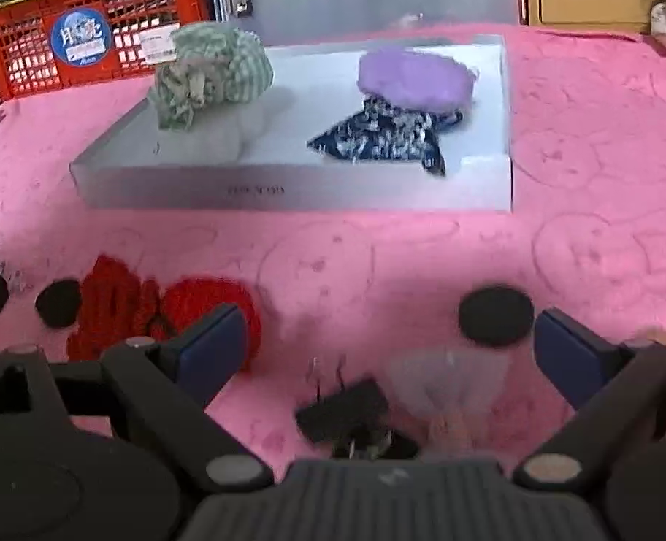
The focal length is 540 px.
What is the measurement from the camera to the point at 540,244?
267mm

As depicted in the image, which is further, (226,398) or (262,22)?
(262,22)

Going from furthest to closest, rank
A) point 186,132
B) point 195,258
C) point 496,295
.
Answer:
point 186,132
point 195,258
point 496,295

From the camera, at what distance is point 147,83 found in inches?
23.48

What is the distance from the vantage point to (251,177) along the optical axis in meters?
0.314

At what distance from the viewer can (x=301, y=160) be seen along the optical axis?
37.0 cm

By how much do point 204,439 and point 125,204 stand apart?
31.9cm

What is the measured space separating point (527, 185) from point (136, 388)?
279mm

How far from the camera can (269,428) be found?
21.2 cm

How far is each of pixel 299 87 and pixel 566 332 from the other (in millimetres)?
414

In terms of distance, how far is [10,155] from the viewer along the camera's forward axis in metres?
0.495

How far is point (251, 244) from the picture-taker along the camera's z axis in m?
0.309

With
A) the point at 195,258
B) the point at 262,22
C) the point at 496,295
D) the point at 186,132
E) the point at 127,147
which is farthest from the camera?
the point at 262,22

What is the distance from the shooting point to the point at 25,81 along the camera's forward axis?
670 millimetres

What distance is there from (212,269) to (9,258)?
0.172 meters

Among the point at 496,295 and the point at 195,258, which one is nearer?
the point at 496,295

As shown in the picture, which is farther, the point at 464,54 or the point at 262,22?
the point at 262,22

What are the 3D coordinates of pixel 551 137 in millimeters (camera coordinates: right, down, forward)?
(152, -90, 348)

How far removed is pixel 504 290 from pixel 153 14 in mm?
548

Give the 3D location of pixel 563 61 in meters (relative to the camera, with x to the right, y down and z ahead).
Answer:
(0.214, -0.191, 0.446)

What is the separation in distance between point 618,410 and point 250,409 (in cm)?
17.4

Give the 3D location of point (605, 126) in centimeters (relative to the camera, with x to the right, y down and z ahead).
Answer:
(19.8, -10.0, 34.9)

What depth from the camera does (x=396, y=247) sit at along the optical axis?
285 mm
